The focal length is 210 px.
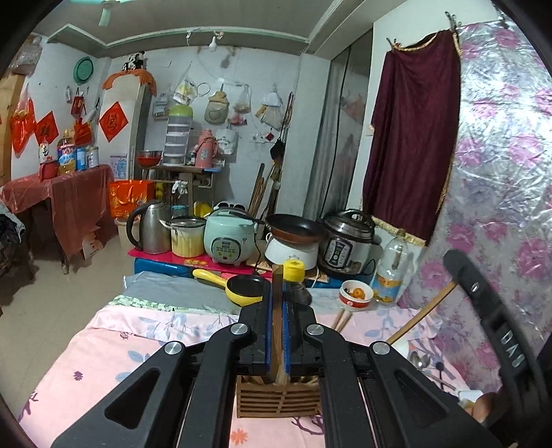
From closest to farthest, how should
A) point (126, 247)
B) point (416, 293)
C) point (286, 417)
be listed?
point (286, 417) → point (416, 293) → point (126, 247)

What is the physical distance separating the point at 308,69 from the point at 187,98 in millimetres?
1336

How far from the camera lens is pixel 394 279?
67.0 centimetres

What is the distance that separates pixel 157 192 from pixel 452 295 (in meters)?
2.254

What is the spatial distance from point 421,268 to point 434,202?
23.8cm

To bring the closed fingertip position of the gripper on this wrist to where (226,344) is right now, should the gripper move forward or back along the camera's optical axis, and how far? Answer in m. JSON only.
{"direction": "back", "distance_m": 0.060}

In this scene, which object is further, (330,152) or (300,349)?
(330,152)

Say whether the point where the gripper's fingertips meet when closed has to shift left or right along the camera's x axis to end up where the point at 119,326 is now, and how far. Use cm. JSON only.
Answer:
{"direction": "left", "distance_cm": 39.5}

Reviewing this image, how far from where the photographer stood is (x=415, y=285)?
2.125ft

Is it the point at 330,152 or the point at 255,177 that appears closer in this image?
the point at 330,152

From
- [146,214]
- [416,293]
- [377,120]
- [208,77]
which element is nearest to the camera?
[416,293]

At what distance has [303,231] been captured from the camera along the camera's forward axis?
0.929m

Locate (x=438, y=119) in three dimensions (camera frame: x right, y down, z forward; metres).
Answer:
(0.585, -0.418, 0.514)

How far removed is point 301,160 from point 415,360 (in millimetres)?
2037

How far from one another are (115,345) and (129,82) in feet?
7.825

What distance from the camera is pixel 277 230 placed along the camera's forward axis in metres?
0.808

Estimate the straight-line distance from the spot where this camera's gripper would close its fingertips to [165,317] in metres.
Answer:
0.484

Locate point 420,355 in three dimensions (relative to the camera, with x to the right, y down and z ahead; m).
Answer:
(0.399, 0.337, 0.419)

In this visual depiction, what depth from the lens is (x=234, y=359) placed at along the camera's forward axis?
6.8 cm

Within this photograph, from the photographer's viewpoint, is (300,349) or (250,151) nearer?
(300,349)

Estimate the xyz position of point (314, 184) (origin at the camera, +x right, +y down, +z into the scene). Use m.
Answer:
(0.403, -0.533, 2.206)

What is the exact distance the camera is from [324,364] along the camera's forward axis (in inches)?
2.44

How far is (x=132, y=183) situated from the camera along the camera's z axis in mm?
1493

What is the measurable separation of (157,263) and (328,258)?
72.5cm

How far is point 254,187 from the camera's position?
7.631ft

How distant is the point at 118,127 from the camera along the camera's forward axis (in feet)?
4.973

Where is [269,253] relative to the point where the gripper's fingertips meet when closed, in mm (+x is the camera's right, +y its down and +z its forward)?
(-32, 42, 749)
